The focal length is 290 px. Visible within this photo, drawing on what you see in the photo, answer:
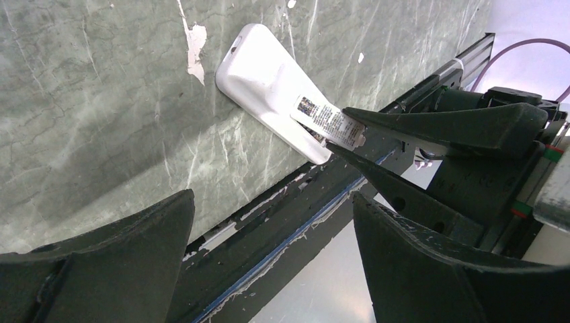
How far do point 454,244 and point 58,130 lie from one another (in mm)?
167

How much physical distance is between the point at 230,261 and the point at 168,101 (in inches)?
5.63

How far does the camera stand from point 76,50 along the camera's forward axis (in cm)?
12.9

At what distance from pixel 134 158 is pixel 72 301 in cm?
11.0

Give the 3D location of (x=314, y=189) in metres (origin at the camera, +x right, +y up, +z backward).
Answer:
(0.031, -0.027, -0.298)

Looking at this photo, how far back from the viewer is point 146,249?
98mm

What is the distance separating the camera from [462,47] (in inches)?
19.10

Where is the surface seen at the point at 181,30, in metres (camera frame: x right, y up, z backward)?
(-0.057, 0.073, -0.158)

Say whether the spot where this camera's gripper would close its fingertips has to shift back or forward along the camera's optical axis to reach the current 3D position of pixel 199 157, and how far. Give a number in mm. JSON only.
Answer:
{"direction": "forward", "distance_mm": 43}

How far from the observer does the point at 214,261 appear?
230 millimetres

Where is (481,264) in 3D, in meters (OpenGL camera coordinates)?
(0.042, -0.021, -0.060)

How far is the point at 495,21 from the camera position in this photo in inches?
22.75

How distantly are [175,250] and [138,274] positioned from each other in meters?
0.032

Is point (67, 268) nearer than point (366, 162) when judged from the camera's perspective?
Yes

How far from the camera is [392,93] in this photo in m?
0.355

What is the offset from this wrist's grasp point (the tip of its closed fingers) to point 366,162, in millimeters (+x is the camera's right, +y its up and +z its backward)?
(59, 18, -36)

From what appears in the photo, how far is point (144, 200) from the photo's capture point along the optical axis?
0.572 feet

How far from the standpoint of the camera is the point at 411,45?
349 mm

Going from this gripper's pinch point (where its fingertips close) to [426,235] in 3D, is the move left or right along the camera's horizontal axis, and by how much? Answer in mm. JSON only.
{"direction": "right", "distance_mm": 50}

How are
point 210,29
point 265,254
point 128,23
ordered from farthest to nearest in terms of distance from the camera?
point 265,254 > point 210,29 > point 128,23

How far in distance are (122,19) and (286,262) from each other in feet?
0.802

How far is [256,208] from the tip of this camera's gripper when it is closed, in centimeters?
10.0

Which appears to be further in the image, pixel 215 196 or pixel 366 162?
pixel 215 196

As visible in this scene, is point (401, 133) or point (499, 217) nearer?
point (499, 217)

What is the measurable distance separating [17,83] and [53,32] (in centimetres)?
2.6

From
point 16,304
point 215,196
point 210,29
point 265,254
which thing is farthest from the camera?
point 265,254

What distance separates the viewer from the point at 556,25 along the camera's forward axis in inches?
20.57
